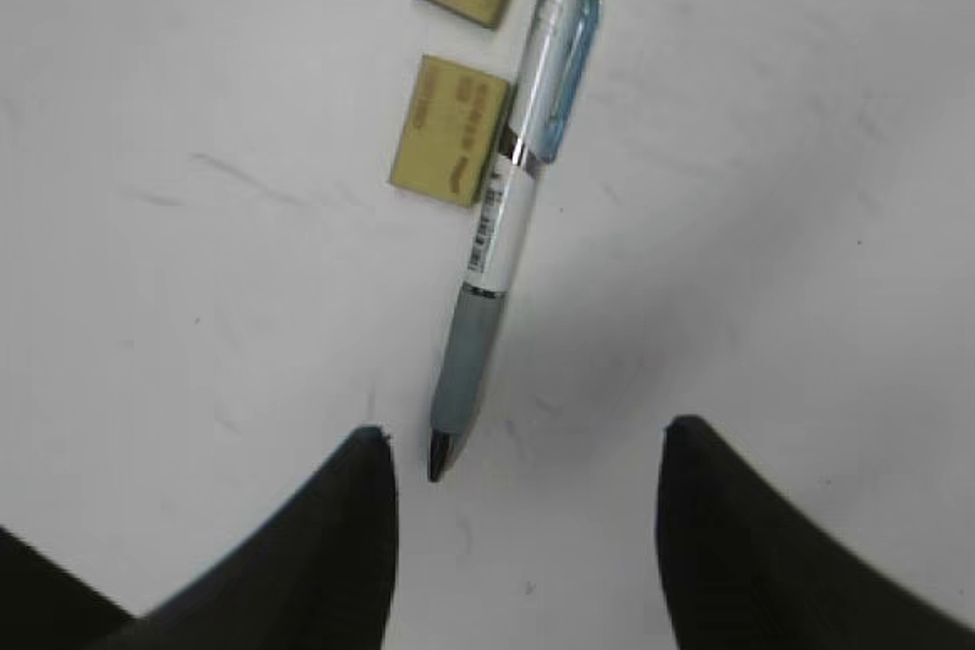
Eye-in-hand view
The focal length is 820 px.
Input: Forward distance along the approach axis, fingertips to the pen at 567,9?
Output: Approximately 10.2 centimeters.
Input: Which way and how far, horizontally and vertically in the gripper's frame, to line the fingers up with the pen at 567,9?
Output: 1.0 centimeters right / 5.8 centimeters up.
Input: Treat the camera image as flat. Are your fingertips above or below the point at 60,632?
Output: Above.
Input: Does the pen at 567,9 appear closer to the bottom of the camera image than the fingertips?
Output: No.
